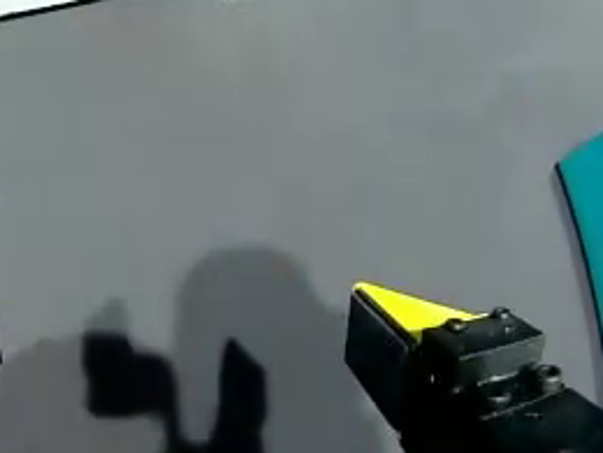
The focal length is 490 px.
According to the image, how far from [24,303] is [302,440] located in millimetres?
156

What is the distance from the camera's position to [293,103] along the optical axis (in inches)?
10.95

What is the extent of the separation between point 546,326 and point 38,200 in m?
0.312

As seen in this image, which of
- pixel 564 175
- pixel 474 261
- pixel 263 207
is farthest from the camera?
pixel 564 175

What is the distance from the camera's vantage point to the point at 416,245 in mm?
278

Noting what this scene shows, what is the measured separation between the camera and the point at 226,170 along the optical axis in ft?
0.848

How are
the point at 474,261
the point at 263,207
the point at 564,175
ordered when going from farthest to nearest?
the point at 564,175
the point at 474,261
the point at 263,207

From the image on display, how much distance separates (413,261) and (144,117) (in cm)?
17.1

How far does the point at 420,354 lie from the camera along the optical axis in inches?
3.50

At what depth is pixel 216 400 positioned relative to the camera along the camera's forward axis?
0.759 ft

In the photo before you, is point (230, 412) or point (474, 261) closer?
point (230, 412)

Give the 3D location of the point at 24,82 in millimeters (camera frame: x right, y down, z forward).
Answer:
(-156, -79, 238)

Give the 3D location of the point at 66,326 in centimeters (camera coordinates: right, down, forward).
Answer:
(-11.1, 5.3, 21.9)

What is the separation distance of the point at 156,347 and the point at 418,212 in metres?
0.160

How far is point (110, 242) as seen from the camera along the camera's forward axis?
23.4 cm

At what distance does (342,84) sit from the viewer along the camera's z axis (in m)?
0.289

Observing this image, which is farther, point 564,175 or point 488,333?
point 564,175

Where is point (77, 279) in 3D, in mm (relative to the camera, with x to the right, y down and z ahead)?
(-108, 30, 225)

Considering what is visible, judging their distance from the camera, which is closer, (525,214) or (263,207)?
(263,207)

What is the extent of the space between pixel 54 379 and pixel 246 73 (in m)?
0.199

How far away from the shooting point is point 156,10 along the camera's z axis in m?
0.270

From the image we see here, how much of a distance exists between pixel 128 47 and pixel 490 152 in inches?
9.41

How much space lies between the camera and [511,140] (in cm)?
31.5
